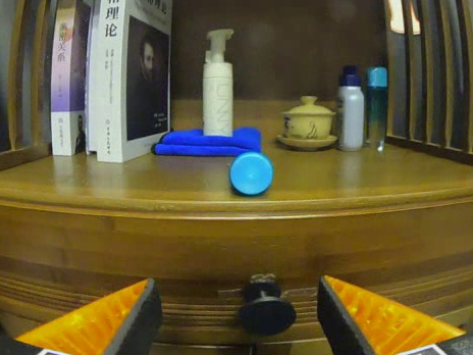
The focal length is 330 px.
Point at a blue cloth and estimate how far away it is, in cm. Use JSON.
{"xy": [182, 143], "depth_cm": 43.2}
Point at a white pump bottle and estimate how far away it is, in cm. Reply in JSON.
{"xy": [219, 122], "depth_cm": 47.7}
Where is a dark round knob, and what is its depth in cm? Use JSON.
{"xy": [269, 314], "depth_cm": 18.0}
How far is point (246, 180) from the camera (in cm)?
24.3
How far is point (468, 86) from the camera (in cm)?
33.0
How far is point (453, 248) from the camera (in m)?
0.226
